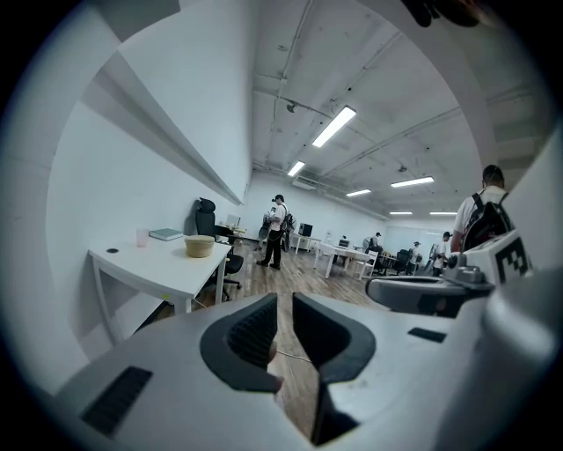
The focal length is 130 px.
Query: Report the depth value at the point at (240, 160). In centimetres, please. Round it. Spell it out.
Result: two hundred seventy-four centimetres
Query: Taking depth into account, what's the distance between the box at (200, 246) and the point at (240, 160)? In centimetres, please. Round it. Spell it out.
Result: two hundred sixty-five centimetres
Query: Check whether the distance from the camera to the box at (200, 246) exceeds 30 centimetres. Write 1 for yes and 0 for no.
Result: 1
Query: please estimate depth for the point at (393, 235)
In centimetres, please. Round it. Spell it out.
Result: five hundred twenty-four centimetres
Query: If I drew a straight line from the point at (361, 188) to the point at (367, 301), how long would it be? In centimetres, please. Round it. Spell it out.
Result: five hundred four centimetres
